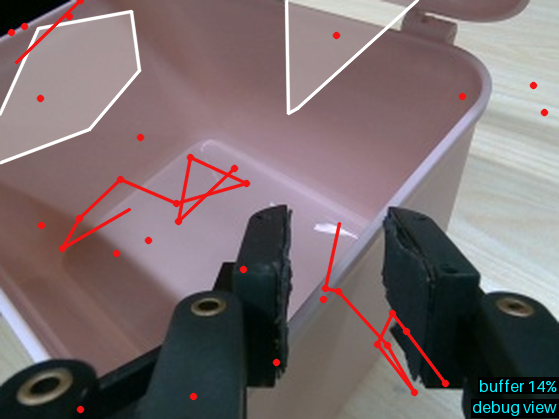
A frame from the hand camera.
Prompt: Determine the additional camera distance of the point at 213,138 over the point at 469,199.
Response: roughly 62 mm

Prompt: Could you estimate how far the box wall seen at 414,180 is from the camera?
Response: roughly 112 mm

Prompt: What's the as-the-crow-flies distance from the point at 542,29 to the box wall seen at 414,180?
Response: roughly 345 mm

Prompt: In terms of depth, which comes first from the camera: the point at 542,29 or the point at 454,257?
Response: the point at 454,257

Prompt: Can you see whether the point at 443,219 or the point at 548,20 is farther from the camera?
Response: the point at 548,20

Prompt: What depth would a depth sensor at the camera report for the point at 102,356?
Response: roughly 226 mm

